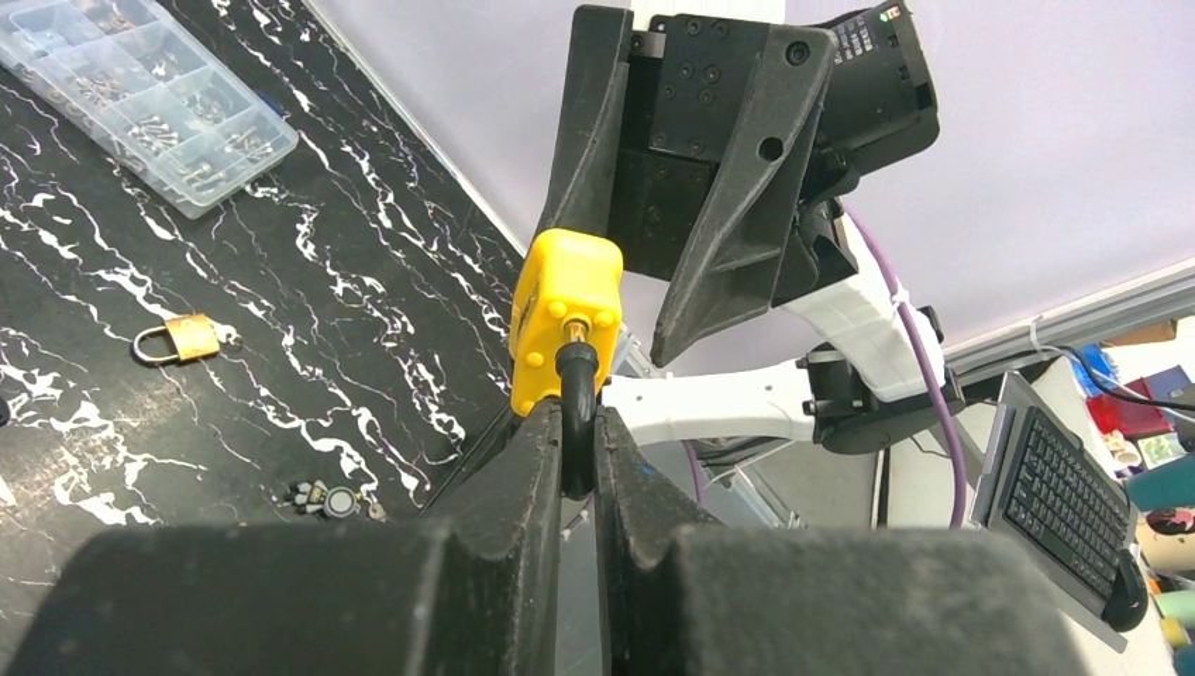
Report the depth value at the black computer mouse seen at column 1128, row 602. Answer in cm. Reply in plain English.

Close to 77.4 cm.

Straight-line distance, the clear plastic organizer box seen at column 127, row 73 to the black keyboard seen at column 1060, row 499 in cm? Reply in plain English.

My estimate is 102.6 cm.

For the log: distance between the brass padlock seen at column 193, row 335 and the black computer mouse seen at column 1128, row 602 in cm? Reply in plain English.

That's roughly 111.1 cm.

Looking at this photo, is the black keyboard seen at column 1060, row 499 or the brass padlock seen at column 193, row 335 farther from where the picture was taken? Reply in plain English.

The black keyboard is deeper.

